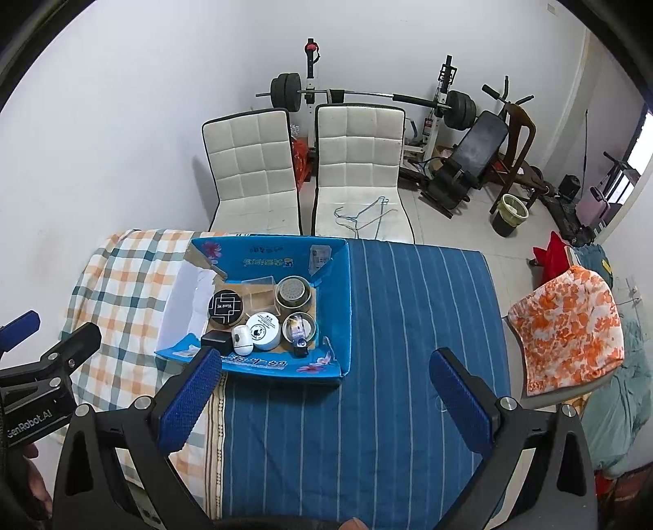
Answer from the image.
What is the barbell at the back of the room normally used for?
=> It is used for lifting weights as exercise.
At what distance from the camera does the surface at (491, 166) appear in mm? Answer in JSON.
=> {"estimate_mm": 1562}
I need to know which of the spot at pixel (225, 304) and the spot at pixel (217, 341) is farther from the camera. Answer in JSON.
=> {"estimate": "spot at pixel (225, 304)"}
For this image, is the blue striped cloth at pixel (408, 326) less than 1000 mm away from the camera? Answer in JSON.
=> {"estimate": true}
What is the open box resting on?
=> It is resting on a table covered with a checked cloth and a blue striped cloth.
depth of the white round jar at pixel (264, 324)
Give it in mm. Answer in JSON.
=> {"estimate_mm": 457}
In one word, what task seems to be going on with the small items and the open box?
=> Sorting
